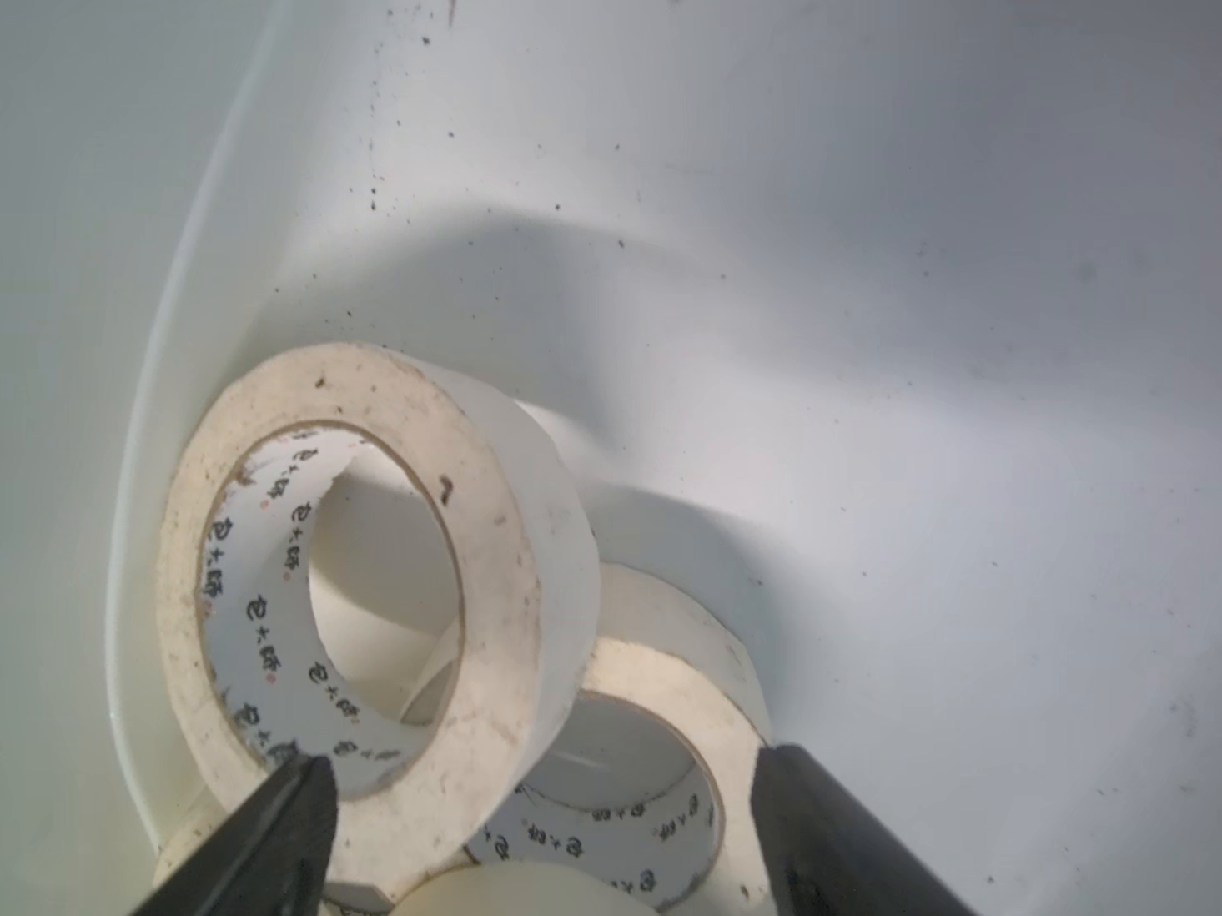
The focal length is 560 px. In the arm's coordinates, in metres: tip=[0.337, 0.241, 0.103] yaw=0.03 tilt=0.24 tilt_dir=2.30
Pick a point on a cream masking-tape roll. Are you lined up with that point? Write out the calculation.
Cream masking-tape roll: pixel (329, 401)
Going straight down, the gripper lands at: (546, 733)
Error right in the picture ≈ -0.052 m
Error up in the picture ≈ 0.057 m
Picture right, in the arm's axes = (cos(yaw), sin(yaw)) = (cos(0.03), sin(0.03)) = (1.000, 0.030)
Picture up, in the arm's axes = (-sin(yaw), cos(yaw)) = (-0.030, 1.000)
Move = error right · picture right + error up · picture up = -0.052 · (1.000, 0.030) + 0.057 · (-0.030, 1.000) = (-0.054, 0.055) m
Goal = tip + move = (0.337, 0.241) + (-0.054, 0.055) = (0.283, 0.296) m
Distance to move = √((-0.054)² + 0.055²) = 0.077 m
Lined up (within 0.02 m)? 0.077 ≥ 0.02, so no
